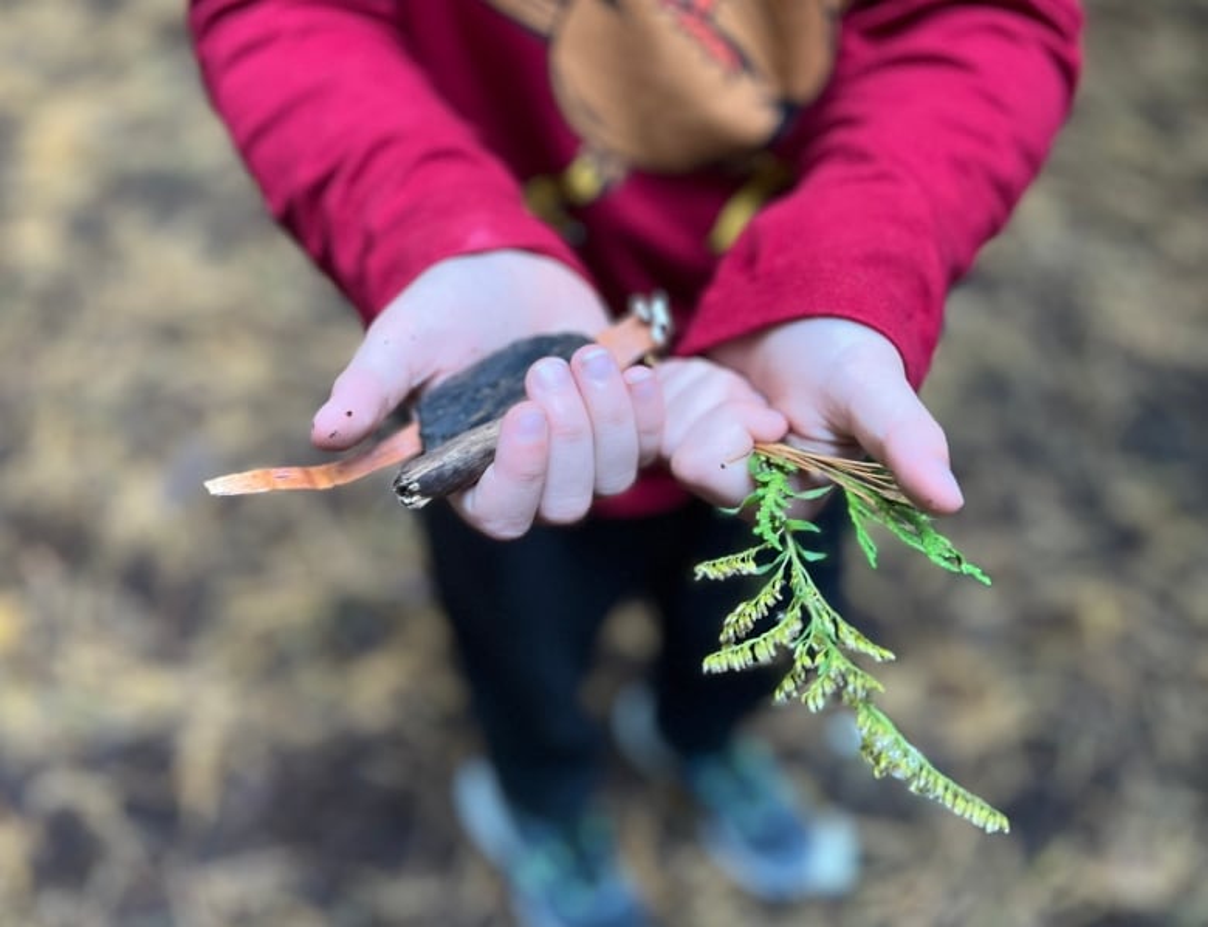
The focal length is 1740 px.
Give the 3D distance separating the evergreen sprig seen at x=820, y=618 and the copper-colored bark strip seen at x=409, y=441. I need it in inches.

They're about 6.1 inches apart.

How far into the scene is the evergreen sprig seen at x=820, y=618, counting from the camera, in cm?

Depth: 54.0 centimeters.

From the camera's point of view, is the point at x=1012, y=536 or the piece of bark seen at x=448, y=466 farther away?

The point at x=1012, y=536 is farther.

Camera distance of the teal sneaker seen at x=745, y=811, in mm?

It's roughly 933 millimeters from the lens.

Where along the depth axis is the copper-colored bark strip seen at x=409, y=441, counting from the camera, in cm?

About 59.3 centimeters.

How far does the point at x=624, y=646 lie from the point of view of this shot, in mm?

Its depth is about 1016 millimeters.

